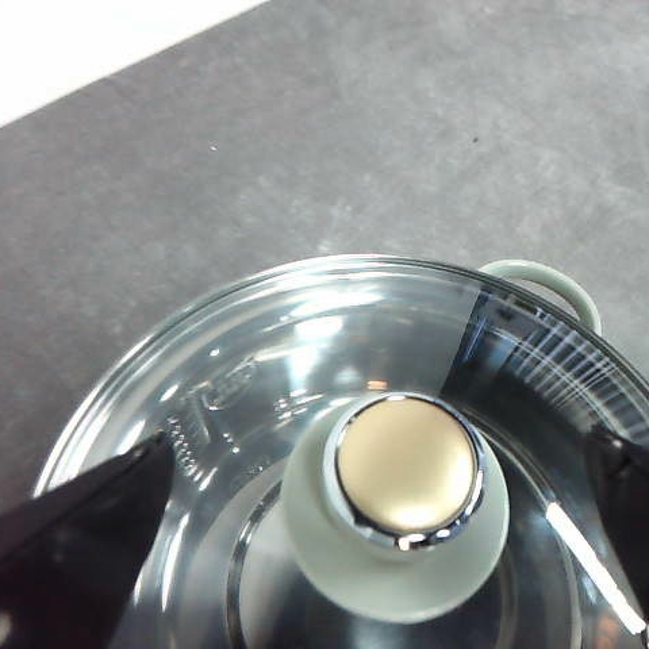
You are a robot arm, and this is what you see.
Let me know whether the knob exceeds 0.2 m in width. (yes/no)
No.

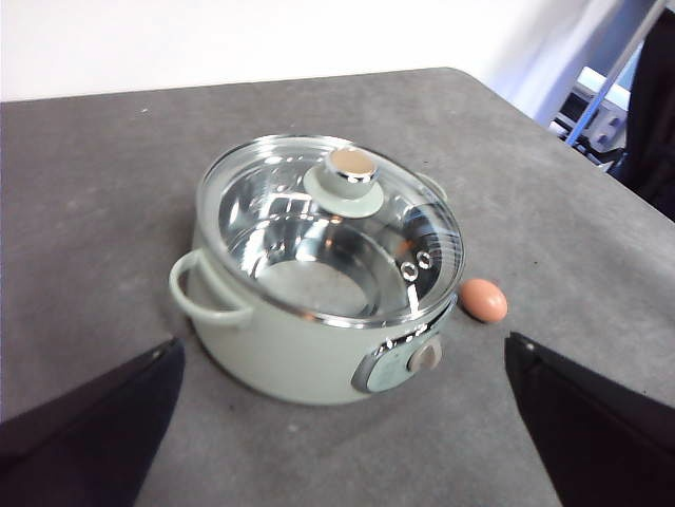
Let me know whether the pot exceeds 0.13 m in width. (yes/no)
Yes.

